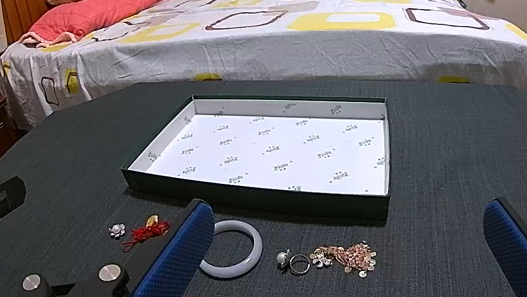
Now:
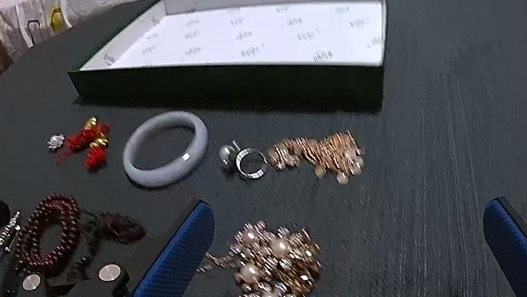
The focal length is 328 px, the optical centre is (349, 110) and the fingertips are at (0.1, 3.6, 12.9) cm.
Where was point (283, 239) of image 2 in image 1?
out of view
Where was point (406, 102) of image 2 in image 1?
[404, 217]
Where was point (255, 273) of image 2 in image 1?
out of view
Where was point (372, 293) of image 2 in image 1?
out of view
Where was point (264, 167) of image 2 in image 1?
[308, 266]
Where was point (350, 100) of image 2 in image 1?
[364, 217]
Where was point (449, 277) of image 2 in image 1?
out of view
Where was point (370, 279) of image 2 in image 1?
out of view
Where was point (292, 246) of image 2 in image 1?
out of view
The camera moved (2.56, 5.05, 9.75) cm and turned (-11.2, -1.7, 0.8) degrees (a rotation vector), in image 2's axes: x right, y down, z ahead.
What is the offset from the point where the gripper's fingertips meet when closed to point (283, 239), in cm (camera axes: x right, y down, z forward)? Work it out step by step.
In image 1: out of view, so can't triangulate
Depth ≈ 14.7 cm
Right of the camera ≈ -3.1 cm
Down from the camera ≈ 6.2 cm
Offset = (right, down, depth) − fingertips = (-3.1, 6.2, 14.7) − (0.1, 3.6, 12.9) = (-3.2, 2.6, 1.8) cm
Between the fingers? no
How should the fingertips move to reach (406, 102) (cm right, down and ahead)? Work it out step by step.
In image 1: (404, 217)
Lens distortion: too large to triangulate
Depth ≈ 24.2 cm
Right of the camera = (x − centre x) × depth / focal length = (406 − 349) × 24.2 / 328 = 4.2 cm
Down from the camera = (y − centre y) × depth / focal length = (102 − 110) × 24.2 / 328 = -0.6 cm
Offset = (right, down, depth) − fingertips = (4.2, -0.6, 24.2) − (0.1, 3.6, 12.9) = (4.1, -4.2, 11.3) cm
Between the fingers? no
